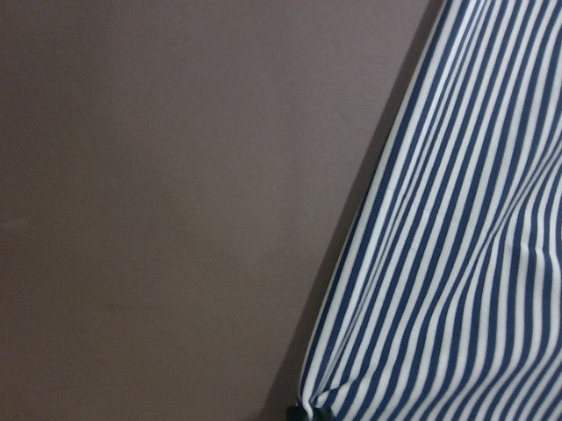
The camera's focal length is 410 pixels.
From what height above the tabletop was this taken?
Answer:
roughly 0.159 meters
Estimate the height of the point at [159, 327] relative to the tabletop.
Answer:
roughly 0.000 meters
